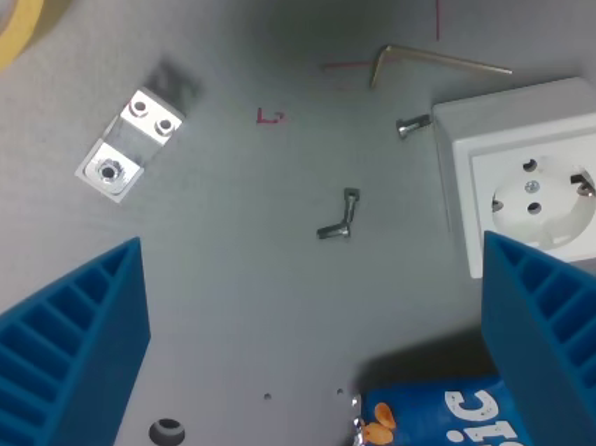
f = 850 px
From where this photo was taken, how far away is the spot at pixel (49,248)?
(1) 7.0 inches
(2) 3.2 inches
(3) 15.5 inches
3

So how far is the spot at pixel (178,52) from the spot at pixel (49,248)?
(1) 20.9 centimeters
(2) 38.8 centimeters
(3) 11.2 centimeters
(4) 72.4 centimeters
3

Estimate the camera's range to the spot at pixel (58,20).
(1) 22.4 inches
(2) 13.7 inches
2

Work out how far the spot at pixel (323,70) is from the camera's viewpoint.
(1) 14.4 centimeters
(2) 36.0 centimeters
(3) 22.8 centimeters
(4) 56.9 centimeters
2

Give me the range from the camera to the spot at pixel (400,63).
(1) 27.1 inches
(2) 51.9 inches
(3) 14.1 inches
3

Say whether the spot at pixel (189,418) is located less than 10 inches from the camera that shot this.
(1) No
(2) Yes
1

